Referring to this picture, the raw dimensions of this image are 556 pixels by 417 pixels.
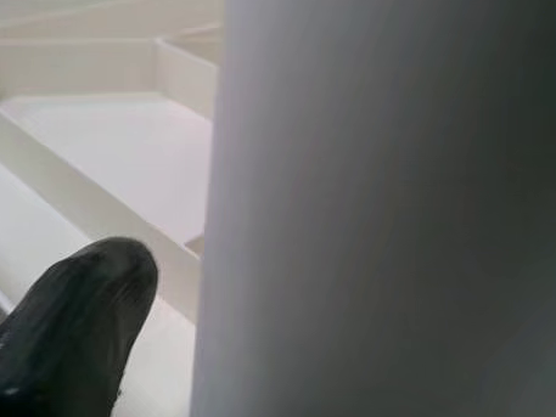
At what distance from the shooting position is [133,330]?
81 millimetres

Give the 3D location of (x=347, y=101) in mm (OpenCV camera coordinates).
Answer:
(6, -10, 46)

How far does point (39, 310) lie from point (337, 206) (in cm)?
4.3

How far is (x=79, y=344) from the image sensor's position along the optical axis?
0.208 feet

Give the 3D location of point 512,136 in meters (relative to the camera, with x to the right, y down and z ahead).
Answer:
(0.023, -0.007, 0.049)

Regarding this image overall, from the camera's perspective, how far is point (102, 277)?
0.075 m

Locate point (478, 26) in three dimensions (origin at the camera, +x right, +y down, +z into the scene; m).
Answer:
(0.017, -0.015, 0.043)

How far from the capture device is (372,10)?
0.138 feet

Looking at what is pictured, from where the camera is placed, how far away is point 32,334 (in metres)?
0.061

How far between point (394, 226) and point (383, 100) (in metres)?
0.015

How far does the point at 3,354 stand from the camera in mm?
60

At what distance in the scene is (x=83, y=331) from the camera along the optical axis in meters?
0.065

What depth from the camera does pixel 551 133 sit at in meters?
0.048

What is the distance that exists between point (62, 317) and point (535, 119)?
6.0 cm

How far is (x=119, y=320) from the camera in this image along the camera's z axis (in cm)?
7.4

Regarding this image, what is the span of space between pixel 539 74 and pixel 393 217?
0.019 m
